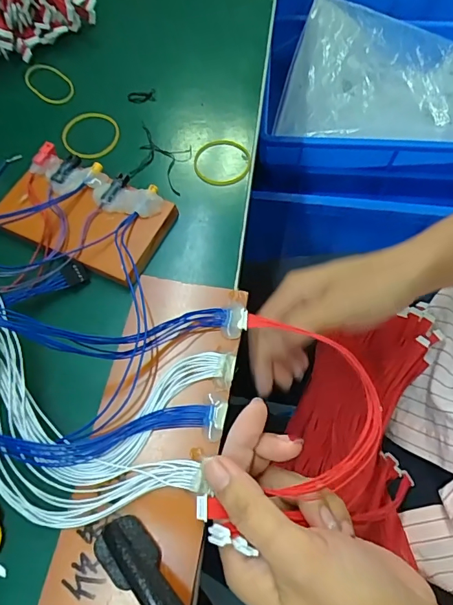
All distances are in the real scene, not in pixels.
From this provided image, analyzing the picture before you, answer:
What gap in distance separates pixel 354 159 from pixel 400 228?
136 mm

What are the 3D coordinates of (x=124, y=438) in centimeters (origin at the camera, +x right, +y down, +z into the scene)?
(-5.8, 7.7, 24.8)

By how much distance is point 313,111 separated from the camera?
714 mm

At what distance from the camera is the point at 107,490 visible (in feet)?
0.779

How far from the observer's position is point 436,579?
1.033 feet

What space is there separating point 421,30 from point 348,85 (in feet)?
0.546

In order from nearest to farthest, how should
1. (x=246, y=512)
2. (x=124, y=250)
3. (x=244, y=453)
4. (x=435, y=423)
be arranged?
(x=246, y=512)
(x=244, y=453)
(x=124, y=250)
(x=435, y=423)

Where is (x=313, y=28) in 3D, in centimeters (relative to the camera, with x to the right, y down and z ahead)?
(14.3, -45.0, 72.2)

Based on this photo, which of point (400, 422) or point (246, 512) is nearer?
point (246, 512)

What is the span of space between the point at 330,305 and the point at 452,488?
18.0 cm

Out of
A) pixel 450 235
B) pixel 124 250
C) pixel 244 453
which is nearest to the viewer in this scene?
pixel 244 453

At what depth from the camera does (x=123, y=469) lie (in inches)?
9.48

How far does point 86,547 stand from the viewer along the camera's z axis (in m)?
0.228

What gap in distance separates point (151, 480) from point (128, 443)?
0.081 ft

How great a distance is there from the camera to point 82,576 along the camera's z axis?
222mm

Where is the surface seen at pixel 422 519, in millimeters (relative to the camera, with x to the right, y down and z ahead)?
(153, 170, 343)

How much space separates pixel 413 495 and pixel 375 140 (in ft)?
1.659

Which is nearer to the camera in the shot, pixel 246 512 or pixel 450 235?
pixel 246 512

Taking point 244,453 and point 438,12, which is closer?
point 244,453

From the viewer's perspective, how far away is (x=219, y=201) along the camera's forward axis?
0.332 meters

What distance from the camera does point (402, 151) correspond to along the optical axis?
668mm

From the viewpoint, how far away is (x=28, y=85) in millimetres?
402

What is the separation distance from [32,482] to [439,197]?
0.750 m
